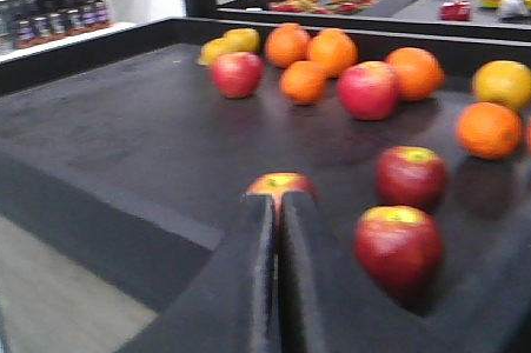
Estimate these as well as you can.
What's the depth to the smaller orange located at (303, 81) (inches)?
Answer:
About 39.0 inches from the camera.
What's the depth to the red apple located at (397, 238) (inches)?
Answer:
About 19.0 inches from the camera.
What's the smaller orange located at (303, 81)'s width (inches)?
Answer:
It's about 3.1 inches across.
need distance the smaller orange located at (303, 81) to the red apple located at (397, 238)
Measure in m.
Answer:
That's roughly 0.529 meters.
